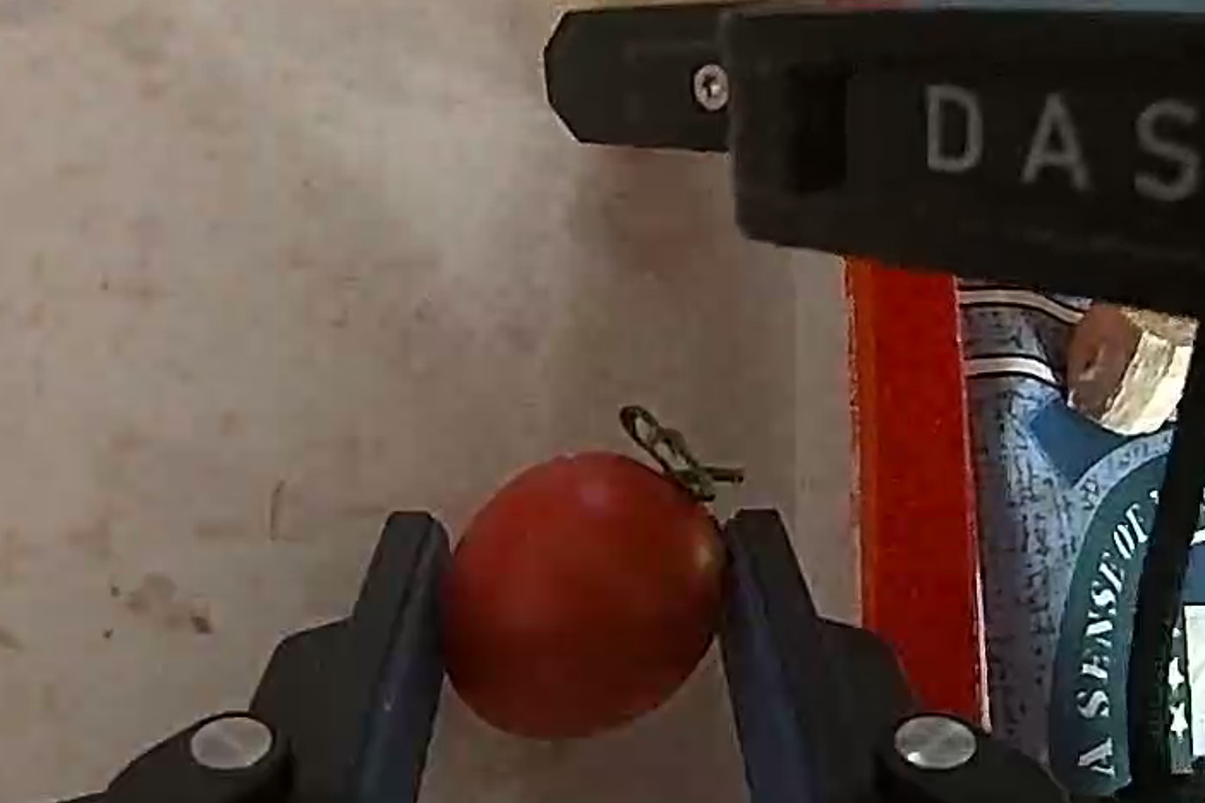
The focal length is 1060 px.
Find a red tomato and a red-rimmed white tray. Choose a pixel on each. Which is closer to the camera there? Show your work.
Red tomato: pixel (581, 589), depth ~ 10.0 cm
Red-rimmed white tray: pixel (9, 179), depth ~ 12.7 cm
Compare the depths: 10.0 < 12.7
Closer: red tomato
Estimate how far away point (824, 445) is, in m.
0.157
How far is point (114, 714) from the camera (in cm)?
10.5
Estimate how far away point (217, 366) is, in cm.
12.9
